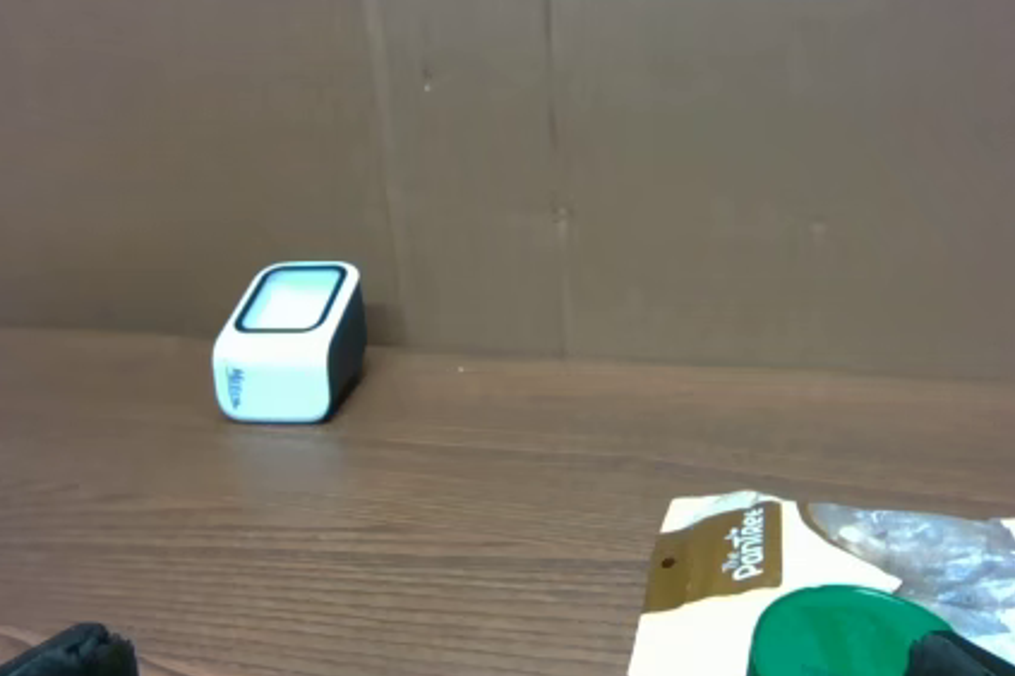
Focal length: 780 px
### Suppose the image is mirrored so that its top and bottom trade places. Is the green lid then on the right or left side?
right

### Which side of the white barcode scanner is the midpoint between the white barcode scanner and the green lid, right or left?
right

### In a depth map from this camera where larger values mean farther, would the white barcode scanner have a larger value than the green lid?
yes

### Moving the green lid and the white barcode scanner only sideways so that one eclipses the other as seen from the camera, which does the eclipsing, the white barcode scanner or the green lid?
the green lid

